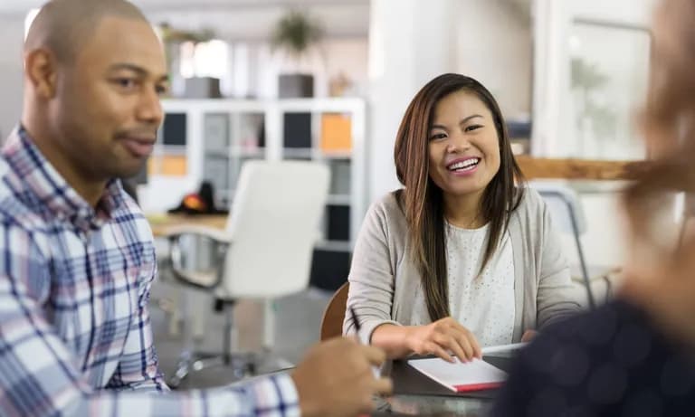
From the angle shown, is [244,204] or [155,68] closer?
[155,68]

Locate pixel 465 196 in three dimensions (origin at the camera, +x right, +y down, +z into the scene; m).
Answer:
(0.23, -0.02, 1.48)

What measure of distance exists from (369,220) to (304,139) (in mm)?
5050

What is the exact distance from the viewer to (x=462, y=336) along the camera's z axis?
1.08 m

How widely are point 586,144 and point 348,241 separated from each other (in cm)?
259

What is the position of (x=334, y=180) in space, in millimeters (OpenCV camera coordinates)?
(-112, -240, 6402)

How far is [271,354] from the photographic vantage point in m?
4.14

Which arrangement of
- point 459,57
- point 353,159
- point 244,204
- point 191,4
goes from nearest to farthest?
point 244,204, point 459,57, point 353,159, point 191,4

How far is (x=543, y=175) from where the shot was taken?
2.57 meters

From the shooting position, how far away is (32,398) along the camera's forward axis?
0.61 metres

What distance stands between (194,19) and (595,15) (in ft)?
21.3

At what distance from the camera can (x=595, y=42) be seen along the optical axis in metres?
4.22

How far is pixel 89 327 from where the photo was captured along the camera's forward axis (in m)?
0.77

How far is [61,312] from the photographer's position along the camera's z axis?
721mm

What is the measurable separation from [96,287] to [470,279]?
83 cm

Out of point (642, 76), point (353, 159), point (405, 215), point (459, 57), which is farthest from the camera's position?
point (353, 159)

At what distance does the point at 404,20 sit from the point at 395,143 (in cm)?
289

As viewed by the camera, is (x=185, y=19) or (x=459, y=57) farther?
(x=185, y=19)

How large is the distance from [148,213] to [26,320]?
347cm

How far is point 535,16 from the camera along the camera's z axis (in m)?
4.26

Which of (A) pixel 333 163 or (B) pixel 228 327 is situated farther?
(A) pixel 333 163

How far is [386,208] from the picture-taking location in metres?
1.48

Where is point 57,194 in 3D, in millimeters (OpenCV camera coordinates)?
(-279, -14, 722)
